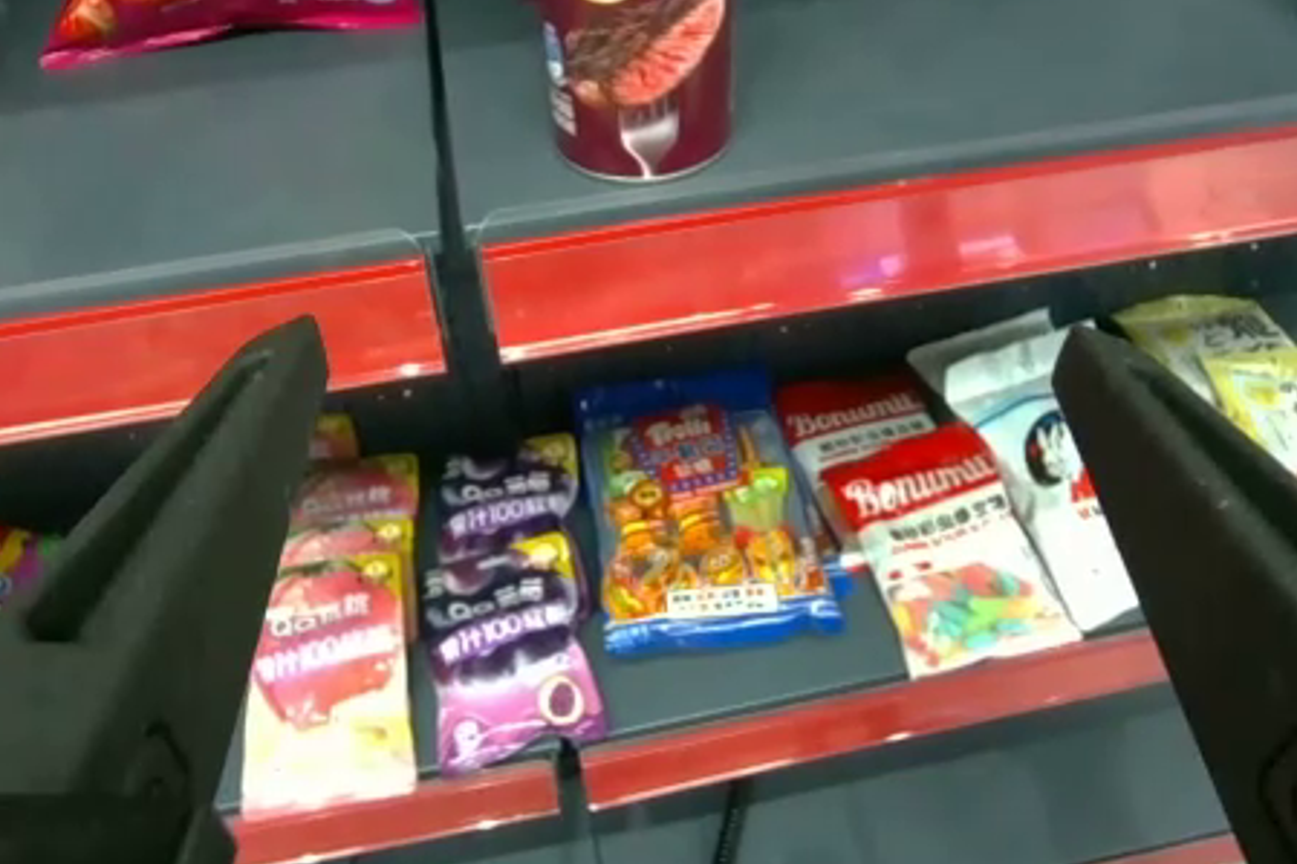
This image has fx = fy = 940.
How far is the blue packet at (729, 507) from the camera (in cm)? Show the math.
Real size ~ 15.4 cm
Opposite edges: (598, 524), (805, 498)
Apparent size = sqrt((805 - 598)**2 + (524 - 498)**2) = 209 px
Depth = focal length * real size / apparent size = 940 * 15.4 / 209 = 69.3 cm
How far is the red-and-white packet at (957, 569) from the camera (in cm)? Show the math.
Real size ~ 16.4 cm
Opposite edges: (900, 442), (996, 656)
Apparent size = sqrt((996 - 900)**2 + (656 - 442)**2) = 235 px
Depth = focal length * real size / apparent size = 940 * 16.4 / 235 = 65.6 cm
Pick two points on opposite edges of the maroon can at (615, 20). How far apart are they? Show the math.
Real size ~ 6.0 cm
Opposite edges: (544, 20), (729, 20)
Apparent size = 729 - 544 = 185 px
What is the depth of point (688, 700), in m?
0.62
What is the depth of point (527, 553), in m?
0.69
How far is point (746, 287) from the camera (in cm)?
32.4
